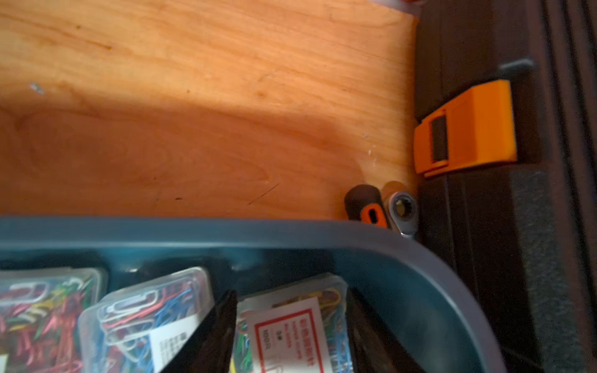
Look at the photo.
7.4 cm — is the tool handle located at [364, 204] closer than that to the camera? no
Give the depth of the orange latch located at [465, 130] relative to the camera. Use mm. 105 mm or so.
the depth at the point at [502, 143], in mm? It's 91 mm away.
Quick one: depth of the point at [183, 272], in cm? About 10.3 cm.
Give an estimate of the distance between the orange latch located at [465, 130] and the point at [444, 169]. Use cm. Straight line: 2.1 cm.
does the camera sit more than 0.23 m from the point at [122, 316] no
